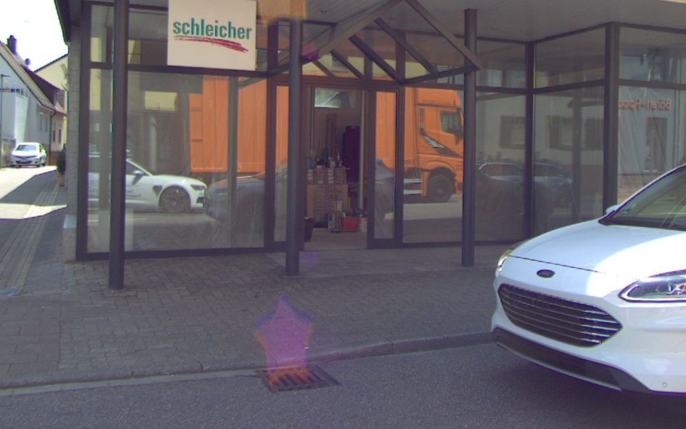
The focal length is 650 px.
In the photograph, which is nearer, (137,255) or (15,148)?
(137,255)

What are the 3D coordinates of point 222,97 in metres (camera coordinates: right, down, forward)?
(-1.68, -1.57, 8.95)

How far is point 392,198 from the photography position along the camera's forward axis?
10.0 meters

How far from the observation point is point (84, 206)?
27.1 ft

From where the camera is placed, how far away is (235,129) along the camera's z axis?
9022 millimetres

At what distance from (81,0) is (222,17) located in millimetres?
2215

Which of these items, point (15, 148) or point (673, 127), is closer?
point (673, 127)

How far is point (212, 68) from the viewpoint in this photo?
8771 millimetres

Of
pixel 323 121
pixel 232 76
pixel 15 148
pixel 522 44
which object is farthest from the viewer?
pixel 15 148

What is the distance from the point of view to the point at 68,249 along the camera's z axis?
8357 millimetres

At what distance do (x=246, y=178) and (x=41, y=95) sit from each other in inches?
1701

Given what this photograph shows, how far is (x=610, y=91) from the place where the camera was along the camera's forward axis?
926 cm

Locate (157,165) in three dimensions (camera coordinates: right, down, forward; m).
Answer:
(-2.49, -0.63, 8.60)

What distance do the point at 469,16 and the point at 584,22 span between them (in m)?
2.11

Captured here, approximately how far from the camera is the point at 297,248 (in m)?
9.27

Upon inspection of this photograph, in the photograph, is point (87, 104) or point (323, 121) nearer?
point (87, 104)

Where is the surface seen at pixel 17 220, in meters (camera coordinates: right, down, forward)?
(-6.15, 0.12, 12.10)

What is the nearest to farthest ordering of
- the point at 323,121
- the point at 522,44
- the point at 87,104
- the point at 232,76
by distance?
the point at 87,104 → the point at 232,76 → the point at 522,44 → the point at 323,121

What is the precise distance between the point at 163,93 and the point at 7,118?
37.5 m

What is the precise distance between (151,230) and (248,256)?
1.36 metres

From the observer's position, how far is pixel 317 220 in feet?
42.3

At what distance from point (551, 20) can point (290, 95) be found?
175 inches

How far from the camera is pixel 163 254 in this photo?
8.54m
